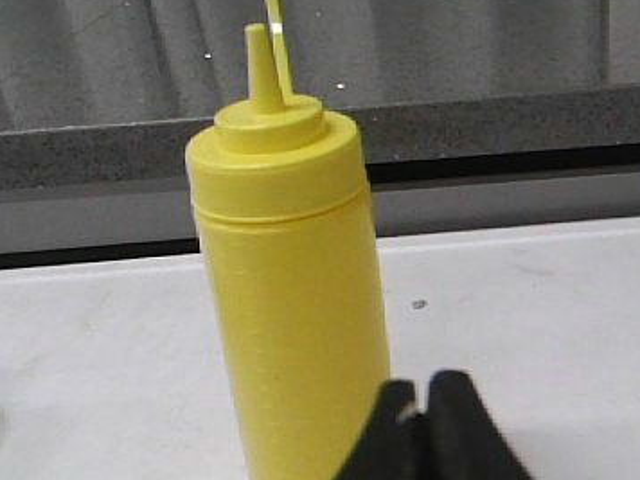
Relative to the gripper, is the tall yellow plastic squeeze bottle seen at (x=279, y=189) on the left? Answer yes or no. Yes
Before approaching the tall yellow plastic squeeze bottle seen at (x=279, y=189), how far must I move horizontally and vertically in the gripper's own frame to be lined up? 0.051m left, 0.027m down
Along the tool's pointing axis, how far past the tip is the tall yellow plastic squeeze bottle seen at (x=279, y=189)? 0.173m
